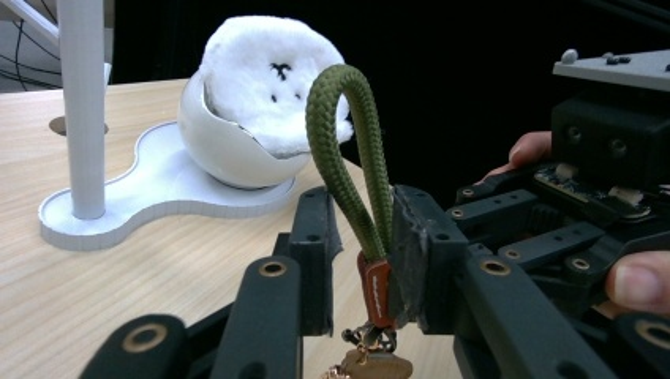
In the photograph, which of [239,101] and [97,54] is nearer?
[97,54]

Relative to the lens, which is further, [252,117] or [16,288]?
[252,117]

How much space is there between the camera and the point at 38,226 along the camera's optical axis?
0.246 metres

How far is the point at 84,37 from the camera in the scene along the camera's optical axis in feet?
0.600

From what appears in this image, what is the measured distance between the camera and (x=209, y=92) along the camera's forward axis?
283mm

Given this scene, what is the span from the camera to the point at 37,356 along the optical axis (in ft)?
0.601

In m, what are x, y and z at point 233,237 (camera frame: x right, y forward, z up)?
(-0.091, 0.305, -0.043)

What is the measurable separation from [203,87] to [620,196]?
286 millimetres

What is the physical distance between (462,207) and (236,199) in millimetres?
221

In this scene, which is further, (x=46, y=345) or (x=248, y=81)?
(x=248, y=81)

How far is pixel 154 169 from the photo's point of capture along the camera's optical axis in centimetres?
31.8

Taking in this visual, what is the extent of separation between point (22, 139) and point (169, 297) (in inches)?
8.74

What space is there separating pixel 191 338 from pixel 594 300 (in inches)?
5.39

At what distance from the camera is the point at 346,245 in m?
0.348

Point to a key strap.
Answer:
[348,158]

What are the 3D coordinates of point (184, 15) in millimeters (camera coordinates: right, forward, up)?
(-528, 1191, 612)

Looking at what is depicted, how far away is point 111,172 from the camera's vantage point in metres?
0.317

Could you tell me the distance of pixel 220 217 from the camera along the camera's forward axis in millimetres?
318
